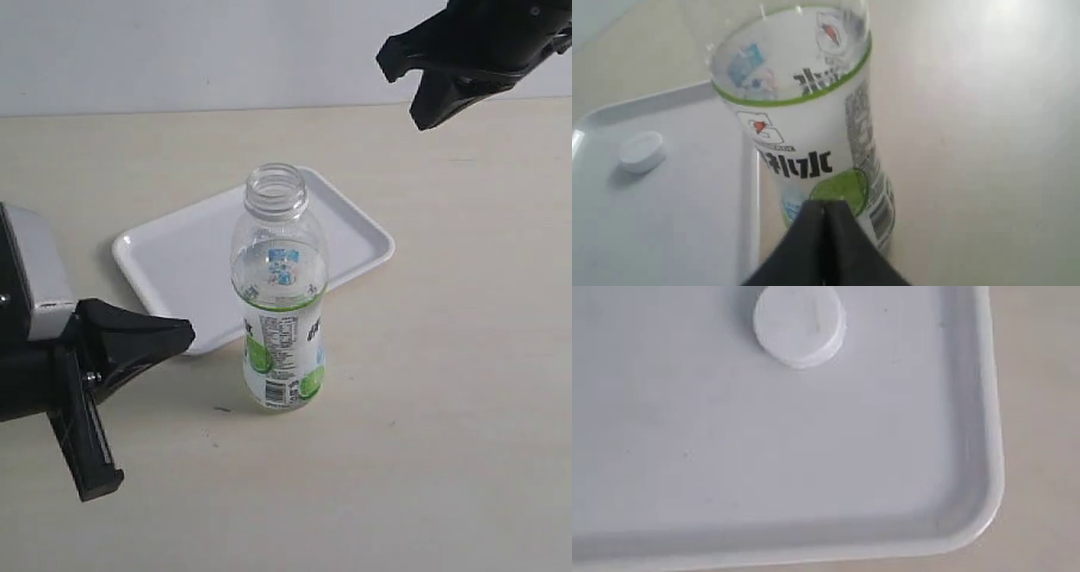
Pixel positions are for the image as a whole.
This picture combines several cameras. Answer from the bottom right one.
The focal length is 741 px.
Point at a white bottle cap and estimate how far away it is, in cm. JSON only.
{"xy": [797, 319], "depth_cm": 32.5}
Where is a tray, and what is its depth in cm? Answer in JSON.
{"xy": [607, 438], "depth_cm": 34.4}
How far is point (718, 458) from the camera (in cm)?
33.5
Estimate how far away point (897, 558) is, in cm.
32.0
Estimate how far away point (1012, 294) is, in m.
0.327
